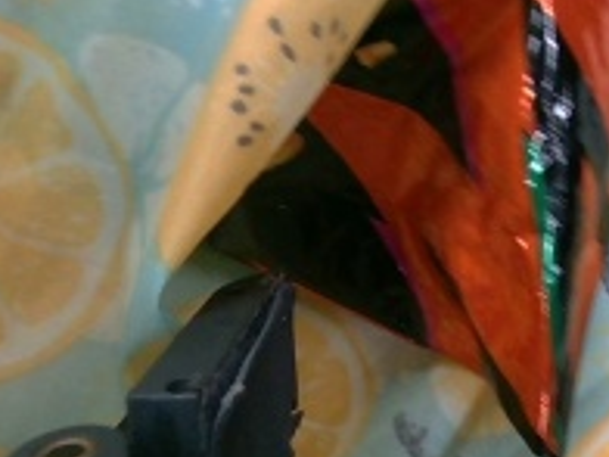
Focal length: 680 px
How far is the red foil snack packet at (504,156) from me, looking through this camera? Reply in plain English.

The red foil snack packet at (504,156) is at a depth of 9.6cm.

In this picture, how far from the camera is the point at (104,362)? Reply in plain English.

In camera coordinates, the point at (104,362) has a depth of 10.2cm.

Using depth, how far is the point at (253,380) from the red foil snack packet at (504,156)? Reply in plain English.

Taking depth into account, the point at (253,380) and the red foil snack packet at (504,156) are 4.8cm apart.

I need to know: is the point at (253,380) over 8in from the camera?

No

